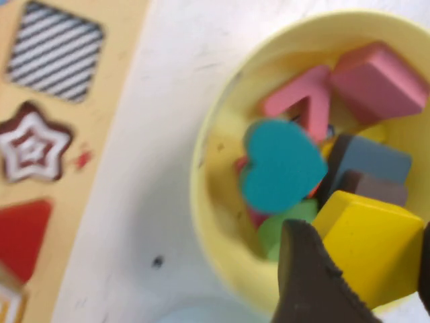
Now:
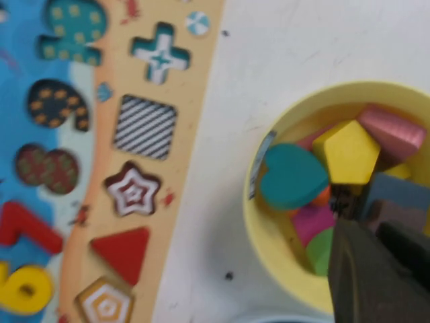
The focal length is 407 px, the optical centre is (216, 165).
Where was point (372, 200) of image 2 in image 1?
[346, 169]
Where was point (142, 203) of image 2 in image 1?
[43, 164]
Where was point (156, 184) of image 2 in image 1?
[66, 136]
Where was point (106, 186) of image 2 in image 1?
out of view
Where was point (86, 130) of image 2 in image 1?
out of view
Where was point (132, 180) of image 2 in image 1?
[30, 130]
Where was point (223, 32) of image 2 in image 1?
out of view
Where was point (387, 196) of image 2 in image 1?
[362, 165]
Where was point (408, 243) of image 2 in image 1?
on the gripper
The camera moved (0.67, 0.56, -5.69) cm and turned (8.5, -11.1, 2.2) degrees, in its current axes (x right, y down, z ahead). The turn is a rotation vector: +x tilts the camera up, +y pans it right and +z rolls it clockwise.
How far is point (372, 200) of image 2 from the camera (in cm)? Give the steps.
Same point in image 1: (346, 169)
Lens distortion: small
With the camera's turn undone = (346, 169) rotated by (-8.5, 11.1, -2.2) degrees = (444, 226)
Disparity in x = 444 - 372 = 72 px
Pixels from centre = 444 - 216 = 228 px
Depth = (focal length * move right - pixels from centre * move ahead) / disparity = (407 * 0.67 - 228 * (-5.69)) / 72 = (272.69 - (-1297.32)) / 72 = 1570.01 / 72 = 21.8 cm
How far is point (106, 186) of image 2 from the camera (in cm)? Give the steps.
Same point in image 1: out of view, so can't triangulate
Depth ~ 24.4 cm
